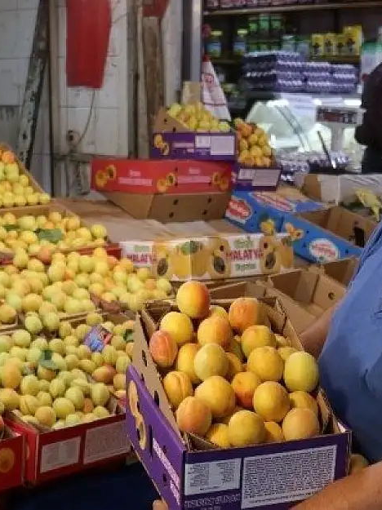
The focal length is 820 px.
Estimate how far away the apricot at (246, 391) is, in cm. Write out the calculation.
Opposite edges: (247, 371), (247, 408)
Real size ≈ 7.5 cm
Size in pixels = 408 − 371 = 37 px
Depth = focal length × real size / size in pixels = 820 × 7.5 / 37 = 166.2 cm
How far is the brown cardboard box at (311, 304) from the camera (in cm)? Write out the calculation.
Opposite edges: (290, 322), (344, 285)
Real size ≈ 30.6 cm
Size in pixels = √((344 − 290)² + (322 − 285)²) = 65 px
Depth = focal length × real size / size in pixels = 820 × 30.6 / 65 = 386.0 cm
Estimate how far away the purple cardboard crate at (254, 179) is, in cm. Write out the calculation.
Opposite edges: (234, 176), (280, 178)
Real size ≈ 29.7 cm
Size in pixels = √((280 − 234)² + (178 − 176)²) = 46 px
Depth = focal length × real size / size in pixels = 820 × 29.7 / 46 = 529.4 cm
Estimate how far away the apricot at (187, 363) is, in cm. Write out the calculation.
Opposite edges: (193, 343), (193, 383)
Real size ≈ 8.3 cm
Size in pixels = 383 − 343 = 40 px
Depth = focal length × real size / size in pixels = 820 × 8.3 / 40 = 170.2 cm
